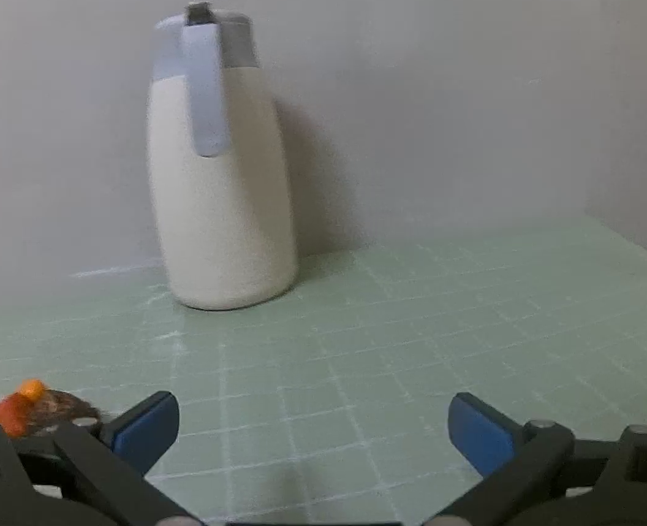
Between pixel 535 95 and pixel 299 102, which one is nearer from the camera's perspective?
pixel 299 102

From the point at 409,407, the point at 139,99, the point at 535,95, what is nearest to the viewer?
the point at 409,407

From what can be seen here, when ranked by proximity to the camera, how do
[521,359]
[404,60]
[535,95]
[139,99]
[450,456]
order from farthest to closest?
[535,95]
[404,60]
[139,99]
[521,359]
[450,456]

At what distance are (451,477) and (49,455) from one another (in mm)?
180

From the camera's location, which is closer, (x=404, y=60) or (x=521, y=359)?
(x=521, y=359)

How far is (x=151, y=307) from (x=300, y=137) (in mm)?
240

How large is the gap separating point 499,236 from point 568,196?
0.500 feet

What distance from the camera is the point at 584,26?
1.667 feet

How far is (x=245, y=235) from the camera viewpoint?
1.244ft

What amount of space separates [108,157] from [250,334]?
10.84 inches

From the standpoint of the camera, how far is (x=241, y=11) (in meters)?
0.438

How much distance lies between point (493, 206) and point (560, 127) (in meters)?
0.157

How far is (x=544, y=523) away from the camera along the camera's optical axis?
0.170 ft

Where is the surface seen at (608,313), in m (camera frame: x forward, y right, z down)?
(0.328, 0.240, 0.039)

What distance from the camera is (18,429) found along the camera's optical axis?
232mm

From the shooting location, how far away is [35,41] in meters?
0.402

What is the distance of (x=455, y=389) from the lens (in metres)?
0.262

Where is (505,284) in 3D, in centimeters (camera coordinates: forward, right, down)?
(40.2, 17.0, 1.9)

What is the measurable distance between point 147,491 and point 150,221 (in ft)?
1.538

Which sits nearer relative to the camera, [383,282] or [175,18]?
[175,18]

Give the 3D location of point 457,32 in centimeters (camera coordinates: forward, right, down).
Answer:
(48.4, 16.1, -27.9)

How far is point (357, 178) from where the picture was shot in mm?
514

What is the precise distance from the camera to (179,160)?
0.354m
